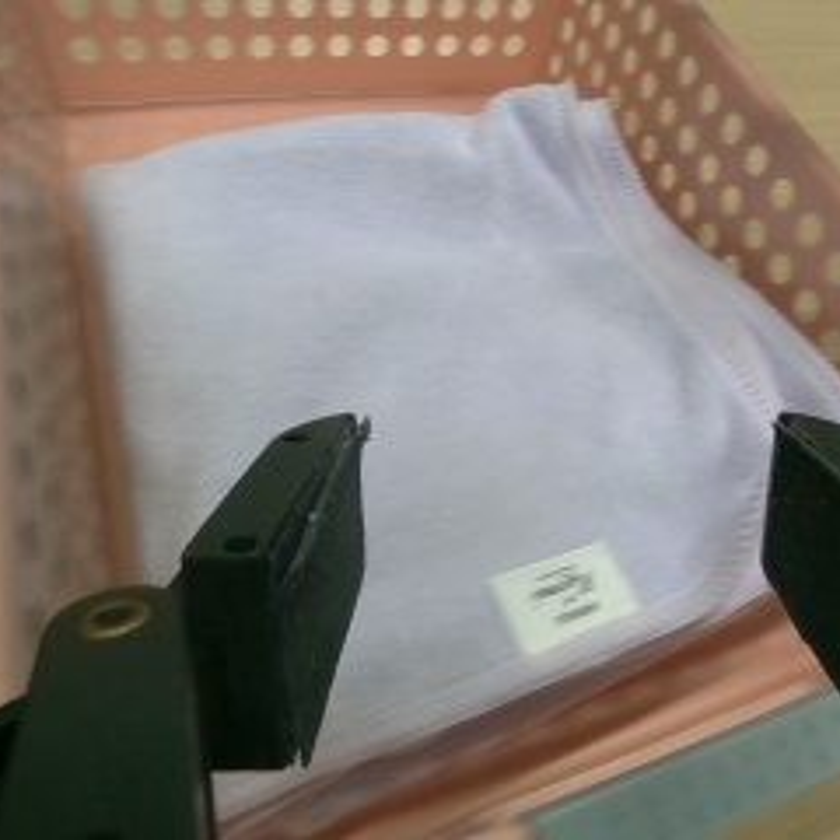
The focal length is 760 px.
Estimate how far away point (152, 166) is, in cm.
21.5
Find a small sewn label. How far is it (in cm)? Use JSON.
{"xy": [561, 596], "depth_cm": 16.5}
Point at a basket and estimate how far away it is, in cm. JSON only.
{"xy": [89, 78], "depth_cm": 26.8}
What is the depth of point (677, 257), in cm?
23.8
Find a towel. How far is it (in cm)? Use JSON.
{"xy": [425, 271], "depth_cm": 21.7}
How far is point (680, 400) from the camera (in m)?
0.201
